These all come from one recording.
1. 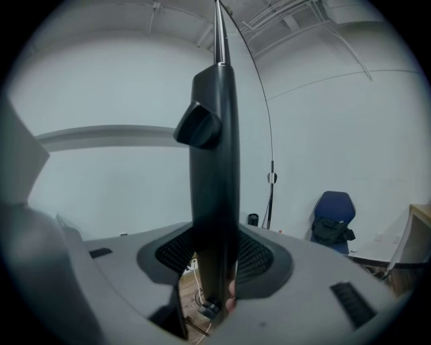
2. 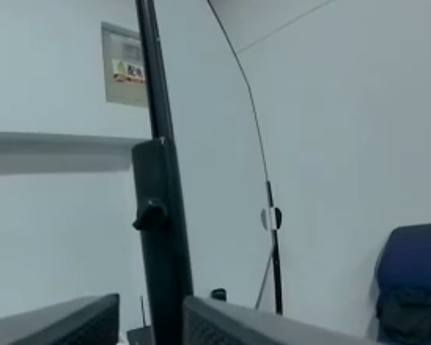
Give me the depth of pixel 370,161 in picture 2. roughly 125.2 centimetres
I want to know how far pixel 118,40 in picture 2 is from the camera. roughly 128.9 centimetres
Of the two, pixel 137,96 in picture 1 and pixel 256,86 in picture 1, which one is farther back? pixel 256,86 in picture 1
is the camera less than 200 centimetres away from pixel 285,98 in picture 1 yes
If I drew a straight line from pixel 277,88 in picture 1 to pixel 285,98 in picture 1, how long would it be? roughly 22.2 centimetres
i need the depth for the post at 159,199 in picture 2 roughly 13.8 centimetres
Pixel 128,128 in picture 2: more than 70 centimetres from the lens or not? yes
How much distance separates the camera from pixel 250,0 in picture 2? roughly 159.6 centimetres
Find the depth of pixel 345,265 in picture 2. roughly 132.6 centimetres
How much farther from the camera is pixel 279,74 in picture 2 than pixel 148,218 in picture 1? 63.6 centimetres
